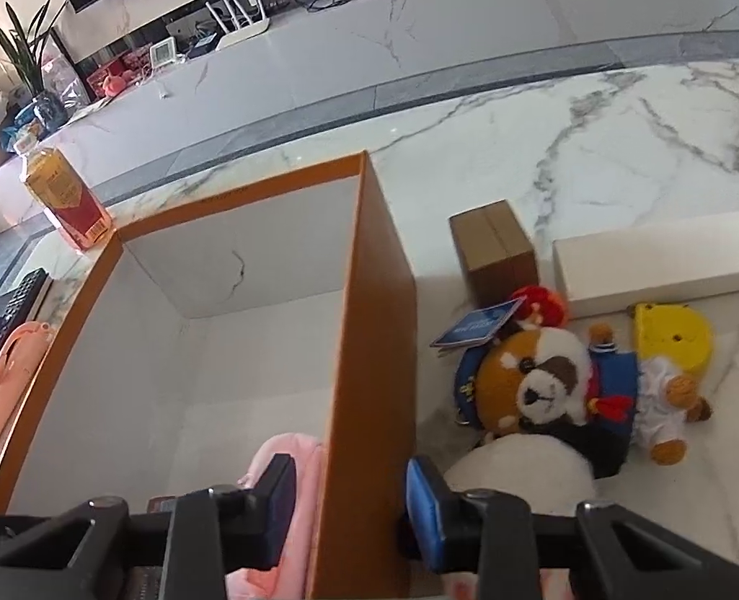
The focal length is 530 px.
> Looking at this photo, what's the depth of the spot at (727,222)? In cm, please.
That's 31.8 centimetres.
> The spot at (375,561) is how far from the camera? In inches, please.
About 8.3 inches from the camera.
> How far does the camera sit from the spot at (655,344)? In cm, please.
Around 28.7 centimetres.
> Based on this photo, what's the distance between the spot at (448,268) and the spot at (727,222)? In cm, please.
Close to 21.8 centimetres.
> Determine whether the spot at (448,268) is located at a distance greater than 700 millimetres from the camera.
No.
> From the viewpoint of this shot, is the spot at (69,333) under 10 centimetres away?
No.
